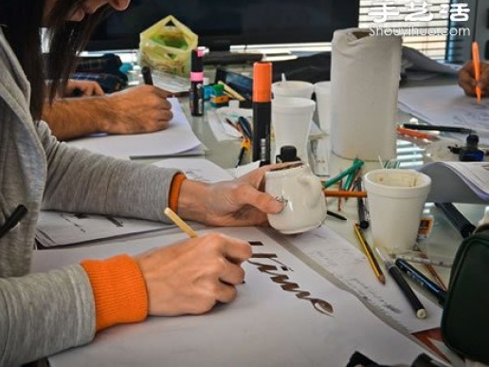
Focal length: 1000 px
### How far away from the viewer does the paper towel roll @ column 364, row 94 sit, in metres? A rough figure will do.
1.55 m.

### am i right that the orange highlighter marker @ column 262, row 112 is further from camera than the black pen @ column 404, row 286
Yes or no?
Yes

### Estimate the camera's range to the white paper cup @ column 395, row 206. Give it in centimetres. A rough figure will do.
124 cm.

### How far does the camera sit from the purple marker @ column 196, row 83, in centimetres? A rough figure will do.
I'd estimate 195 cm.

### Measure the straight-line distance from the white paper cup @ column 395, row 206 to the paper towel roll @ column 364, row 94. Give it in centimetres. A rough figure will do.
That's roughly 35 cm.

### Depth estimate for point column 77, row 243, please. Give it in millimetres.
Depth: 1299 mm.

